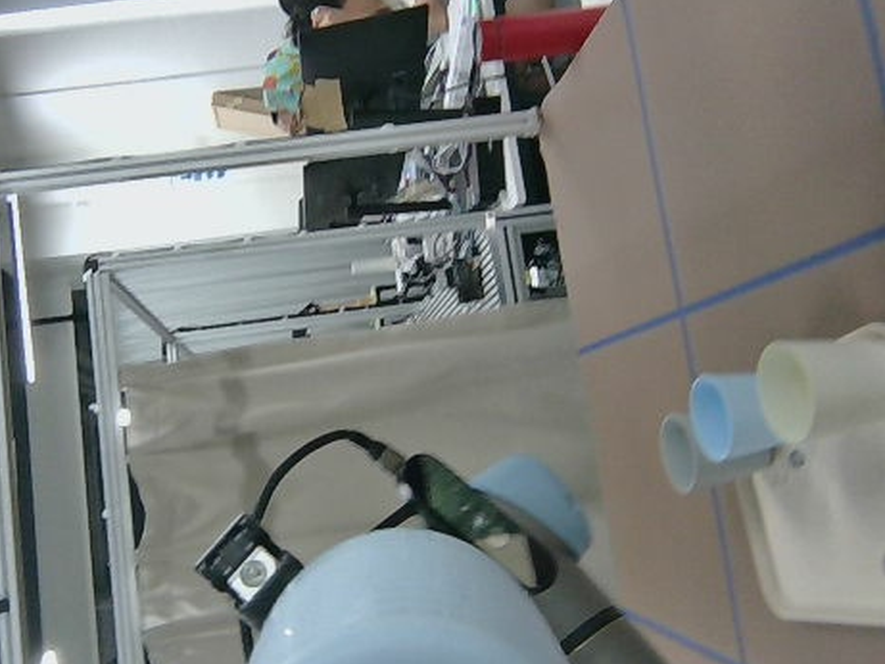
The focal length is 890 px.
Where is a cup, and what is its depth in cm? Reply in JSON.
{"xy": [822, 386], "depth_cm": 63.3}
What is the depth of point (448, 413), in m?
1.977
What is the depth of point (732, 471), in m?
0.866
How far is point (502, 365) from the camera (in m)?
1.992
